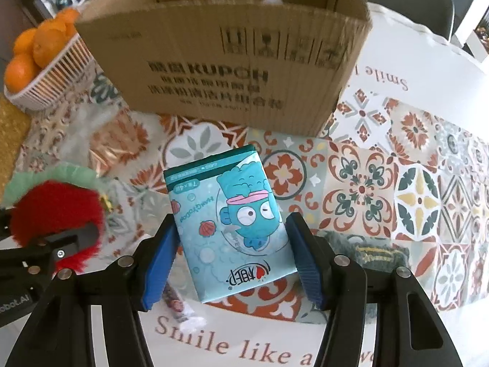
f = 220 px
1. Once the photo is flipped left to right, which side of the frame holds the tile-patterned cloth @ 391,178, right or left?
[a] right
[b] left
[b]
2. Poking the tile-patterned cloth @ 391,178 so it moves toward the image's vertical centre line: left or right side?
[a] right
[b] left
[a]
